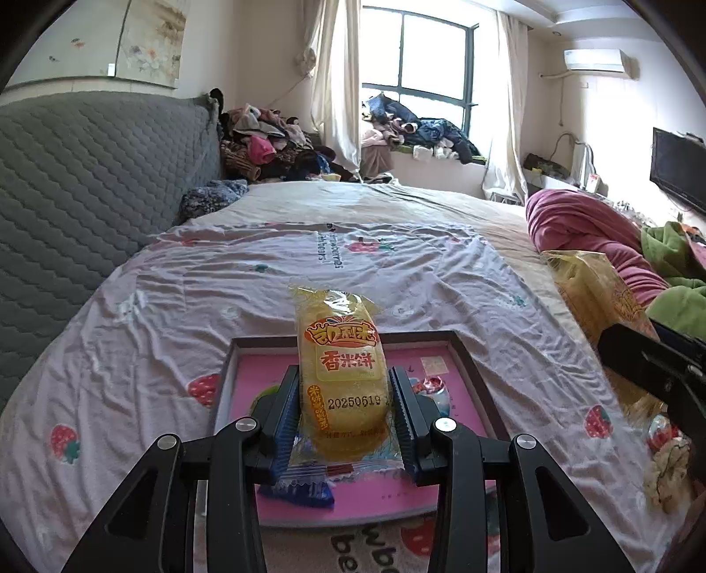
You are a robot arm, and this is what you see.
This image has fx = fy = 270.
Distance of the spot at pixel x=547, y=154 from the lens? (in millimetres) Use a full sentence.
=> Relative to the camera, the spot at pixel x=547, y=154 sits at a depth of 2161 mm.
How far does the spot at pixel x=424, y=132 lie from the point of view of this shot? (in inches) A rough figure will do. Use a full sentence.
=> The range from the camera to the spot at pixel x=424, y=132 is 90 in.
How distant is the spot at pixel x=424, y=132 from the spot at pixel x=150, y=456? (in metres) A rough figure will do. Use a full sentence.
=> Taking depth into account, the spot at pixel x=150, y=456 and the spot at pixel x=424, y=132 are 2.95 m apart.
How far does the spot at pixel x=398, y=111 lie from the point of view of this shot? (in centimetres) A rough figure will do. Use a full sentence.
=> Measured from the camera, the spot at pixel x=398, y=111 is 234 cm away.
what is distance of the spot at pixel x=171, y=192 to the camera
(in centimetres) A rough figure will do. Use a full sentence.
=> The spot at pixel x=171, y=192 is at a depth of 83 cm.
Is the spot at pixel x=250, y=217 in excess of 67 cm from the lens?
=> Yep.
